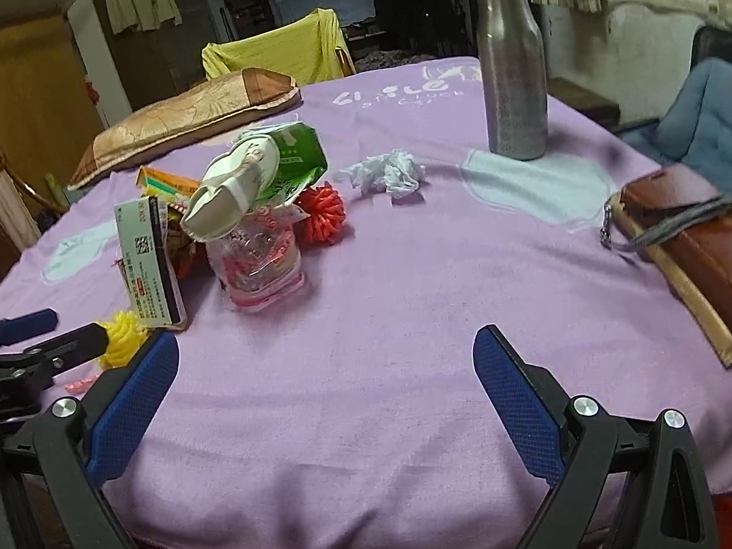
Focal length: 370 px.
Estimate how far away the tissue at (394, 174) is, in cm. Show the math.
True size ≈ 7.3 cm
Opposite edges: (353, 186), (424, 166)
Size in pixels = √((424 − 353)² + (186 − 166)²) = 74 px
Depth = focal length × true size / size in pixels = 370 × 7.3 / 74 = 36.5 cm
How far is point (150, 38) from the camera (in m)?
2.099
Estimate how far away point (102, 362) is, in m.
0.236
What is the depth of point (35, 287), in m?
0.403
